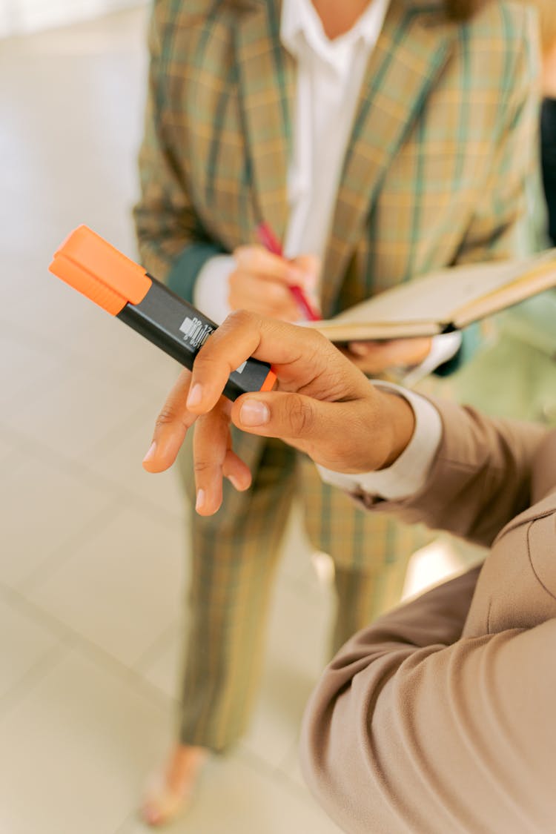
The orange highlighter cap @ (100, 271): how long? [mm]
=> 48 mm.
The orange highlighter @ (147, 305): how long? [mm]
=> 128 mm.
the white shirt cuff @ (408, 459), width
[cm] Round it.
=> 7 cm.
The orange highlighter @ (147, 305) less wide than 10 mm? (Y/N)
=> N.
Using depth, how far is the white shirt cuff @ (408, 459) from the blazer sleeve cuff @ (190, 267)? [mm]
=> 302 mm.
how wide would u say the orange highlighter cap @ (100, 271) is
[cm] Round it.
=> 3 cm.
